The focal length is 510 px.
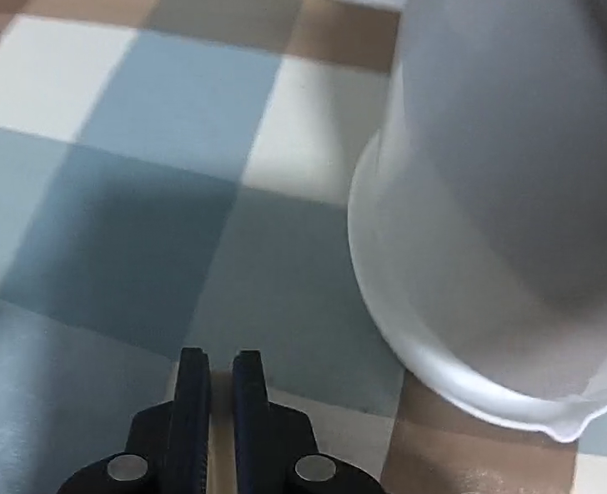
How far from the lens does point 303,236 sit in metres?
0.158

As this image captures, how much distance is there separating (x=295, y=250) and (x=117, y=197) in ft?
0.196

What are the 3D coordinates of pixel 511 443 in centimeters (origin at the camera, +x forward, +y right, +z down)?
(13.9, 6.4, 5.8)

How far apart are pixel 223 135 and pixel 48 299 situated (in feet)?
0.260

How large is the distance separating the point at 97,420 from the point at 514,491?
0.404ft

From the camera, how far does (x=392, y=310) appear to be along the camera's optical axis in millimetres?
136

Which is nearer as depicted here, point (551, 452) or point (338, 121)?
point (551, 452)

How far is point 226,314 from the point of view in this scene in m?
0.144

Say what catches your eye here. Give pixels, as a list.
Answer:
- grey holder [542,171]

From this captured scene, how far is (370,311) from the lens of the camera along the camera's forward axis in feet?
0.471

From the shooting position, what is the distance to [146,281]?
146mm

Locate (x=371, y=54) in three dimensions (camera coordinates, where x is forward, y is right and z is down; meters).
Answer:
(0.192, 0.029, -0.075)

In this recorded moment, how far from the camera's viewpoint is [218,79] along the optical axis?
18.0 cm

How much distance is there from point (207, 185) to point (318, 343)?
0.061 meters

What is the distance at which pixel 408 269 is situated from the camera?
12.6cm

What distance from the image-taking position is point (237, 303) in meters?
0.145

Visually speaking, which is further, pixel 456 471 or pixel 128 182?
pixel 128 182
